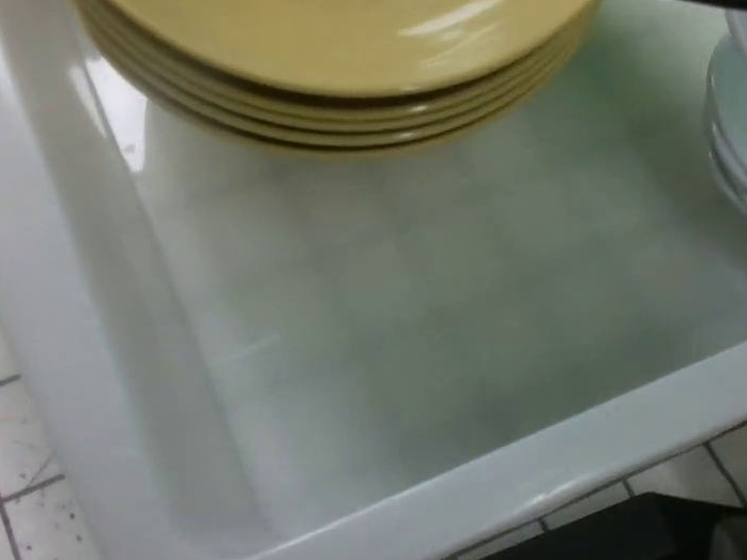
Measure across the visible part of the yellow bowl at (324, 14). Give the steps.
Physical span ≈ 14.6 cm
Opposite edges: (124, 14), (577, 14)
Span in pixels = 577 - 124 = 453 px
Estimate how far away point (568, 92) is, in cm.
46.7
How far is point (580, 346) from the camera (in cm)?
42.5
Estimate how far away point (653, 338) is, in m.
0.428
